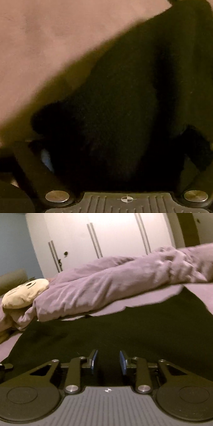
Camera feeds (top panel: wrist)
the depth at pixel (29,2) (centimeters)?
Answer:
Estimated at 16.5 centimeters.
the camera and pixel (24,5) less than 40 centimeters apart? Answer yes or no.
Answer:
yes
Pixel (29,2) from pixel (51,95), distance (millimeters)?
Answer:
roughly 78 millimeters
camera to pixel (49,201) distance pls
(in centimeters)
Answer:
About 6.5 centimeters from the camera.
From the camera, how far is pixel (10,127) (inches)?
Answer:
Maybe 4.9 inches.
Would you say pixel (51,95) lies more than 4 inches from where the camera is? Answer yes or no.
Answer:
yes
